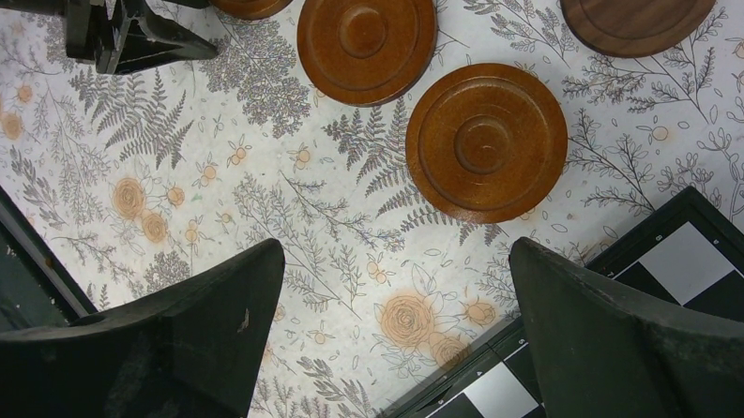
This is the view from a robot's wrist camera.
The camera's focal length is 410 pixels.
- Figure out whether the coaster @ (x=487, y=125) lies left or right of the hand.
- Right!
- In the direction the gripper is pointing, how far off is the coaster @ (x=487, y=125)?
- 136 mm along the approach axis.
